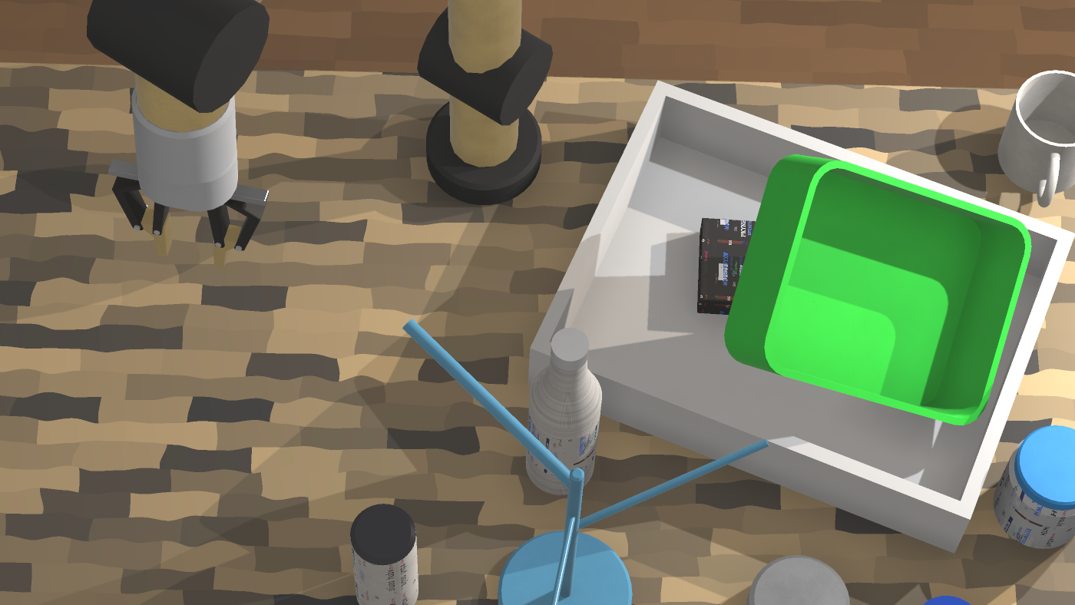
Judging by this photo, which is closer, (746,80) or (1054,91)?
(1054,91)

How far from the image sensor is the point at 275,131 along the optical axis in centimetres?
232.1

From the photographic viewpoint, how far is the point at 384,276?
225.2cm

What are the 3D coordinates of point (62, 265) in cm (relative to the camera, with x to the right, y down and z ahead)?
(-43.0, -3.4, 224.9)

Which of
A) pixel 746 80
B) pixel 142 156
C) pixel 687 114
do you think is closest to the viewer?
pixel 142 156

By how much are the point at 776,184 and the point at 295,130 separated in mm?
492

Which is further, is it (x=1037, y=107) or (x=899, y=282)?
(x=1037, y=107)

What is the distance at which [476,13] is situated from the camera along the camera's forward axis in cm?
204.9

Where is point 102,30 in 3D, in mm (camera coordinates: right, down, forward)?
(-283, -177, 1613)

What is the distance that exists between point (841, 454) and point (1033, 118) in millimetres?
402

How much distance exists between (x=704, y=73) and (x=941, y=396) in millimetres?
1267

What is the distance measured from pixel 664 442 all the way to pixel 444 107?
0.380m

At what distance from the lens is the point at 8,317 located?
222.2cm

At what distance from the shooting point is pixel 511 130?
2.236 m

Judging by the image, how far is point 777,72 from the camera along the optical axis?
11.131 feet

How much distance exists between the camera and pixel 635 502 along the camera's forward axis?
6.459 ft

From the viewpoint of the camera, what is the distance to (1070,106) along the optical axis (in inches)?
90.97

